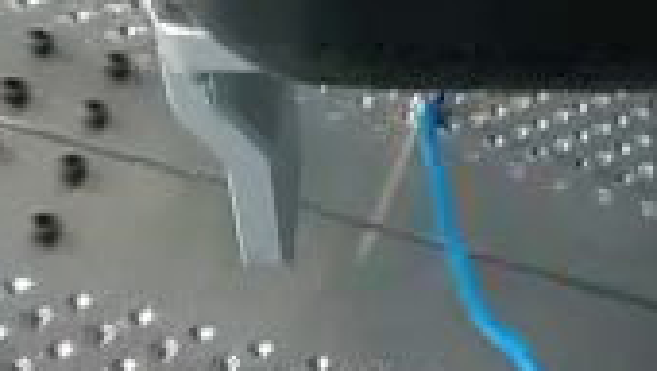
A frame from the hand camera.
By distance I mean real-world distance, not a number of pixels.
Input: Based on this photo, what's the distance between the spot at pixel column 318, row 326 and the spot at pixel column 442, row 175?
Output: 10.0 centimetres
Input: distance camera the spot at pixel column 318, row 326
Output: 40.4 centimetres
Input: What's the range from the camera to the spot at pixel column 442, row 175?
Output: 47.4 centimetres
